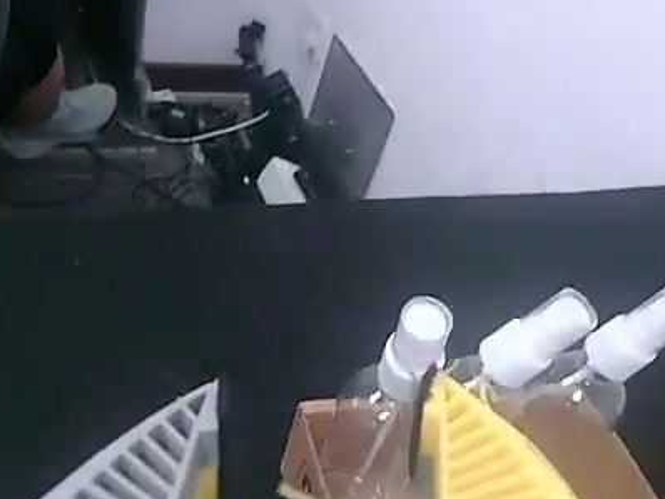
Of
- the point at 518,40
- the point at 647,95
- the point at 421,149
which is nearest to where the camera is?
the point at 647,95

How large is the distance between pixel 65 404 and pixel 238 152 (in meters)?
1.262

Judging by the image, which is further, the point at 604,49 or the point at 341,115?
the point at 341,115

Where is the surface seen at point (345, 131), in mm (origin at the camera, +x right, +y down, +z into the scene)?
(24, -230, 1491)

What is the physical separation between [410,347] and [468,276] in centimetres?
25.2

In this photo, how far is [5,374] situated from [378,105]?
3.507ft

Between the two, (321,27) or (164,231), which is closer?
(164,231)

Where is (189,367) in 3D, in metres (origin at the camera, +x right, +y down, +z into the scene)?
(-0.080, 0.066, 0.420)

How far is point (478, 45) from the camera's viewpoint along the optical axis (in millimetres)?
1116

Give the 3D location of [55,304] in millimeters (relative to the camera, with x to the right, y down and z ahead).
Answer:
(-160, 32, 435)

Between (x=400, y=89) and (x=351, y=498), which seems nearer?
(x=351, y=498)

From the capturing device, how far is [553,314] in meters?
0.318

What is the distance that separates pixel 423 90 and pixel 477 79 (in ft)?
0.454

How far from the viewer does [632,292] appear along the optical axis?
1.841ft

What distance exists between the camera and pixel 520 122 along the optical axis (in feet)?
3.445

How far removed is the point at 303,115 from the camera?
1.633 meters

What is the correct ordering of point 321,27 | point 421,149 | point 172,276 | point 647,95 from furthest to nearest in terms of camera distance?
point 321,27
point 421,149
point 647,95
point 172,276

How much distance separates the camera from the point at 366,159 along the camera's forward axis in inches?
56.29

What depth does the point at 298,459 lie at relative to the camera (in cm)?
37.6

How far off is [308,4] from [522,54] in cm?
66.3

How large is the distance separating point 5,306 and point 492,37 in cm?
84.3

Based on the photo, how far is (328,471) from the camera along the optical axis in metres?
0.356

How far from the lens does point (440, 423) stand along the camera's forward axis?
0.377 feet
